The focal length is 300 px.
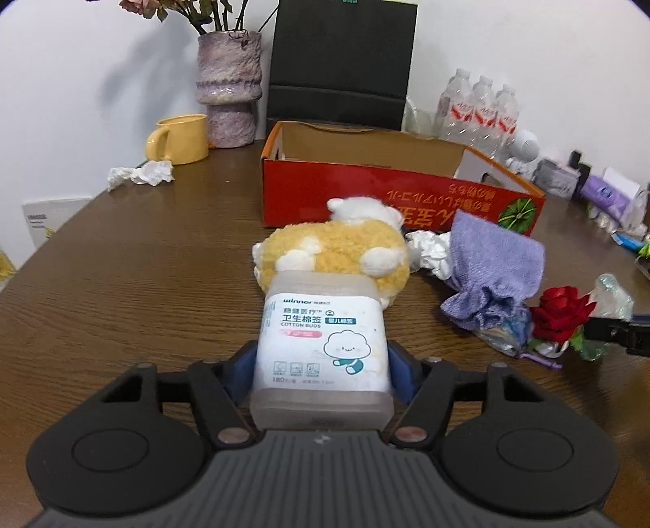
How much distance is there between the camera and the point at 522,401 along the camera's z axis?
7.4 cm

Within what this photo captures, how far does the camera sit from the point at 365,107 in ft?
1.636

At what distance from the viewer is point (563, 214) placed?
0.487 metres

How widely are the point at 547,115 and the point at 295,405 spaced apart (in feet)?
2.910

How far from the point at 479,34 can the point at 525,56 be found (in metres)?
0.138

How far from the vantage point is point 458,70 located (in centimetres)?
50.4

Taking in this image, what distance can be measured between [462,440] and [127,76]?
2.837ft

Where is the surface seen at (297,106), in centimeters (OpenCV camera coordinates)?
(-4.8, -30.6, 49.9)

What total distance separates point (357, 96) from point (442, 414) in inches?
21.75

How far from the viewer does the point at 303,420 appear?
0.110 m

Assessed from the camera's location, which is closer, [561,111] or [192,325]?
[192,325]

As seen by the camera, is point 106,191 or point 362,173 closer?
point 362,173

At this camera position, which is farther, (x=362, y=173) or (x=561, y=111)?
(x=561, y=111)

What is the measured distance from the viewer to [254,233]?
29.2 cm

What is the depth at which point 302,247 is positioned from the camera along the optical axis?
18.5 centimetres

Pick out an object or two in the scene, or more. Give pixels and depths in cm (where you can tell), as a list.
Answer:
- purple vase [230, 89]: 46.5 cm
- black bag [341, 61]: 45.1 cm
- clear cotton bud box [323, 345]
- open red cardboard box [366, 191]: 27.7 cm
- yellow mug [179, 138]: 43.2 cm

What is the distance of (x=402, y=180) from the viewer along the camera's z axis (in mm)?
270

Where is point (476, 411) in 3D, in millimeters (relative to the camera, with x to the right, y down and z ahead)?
(92, 83, 152)
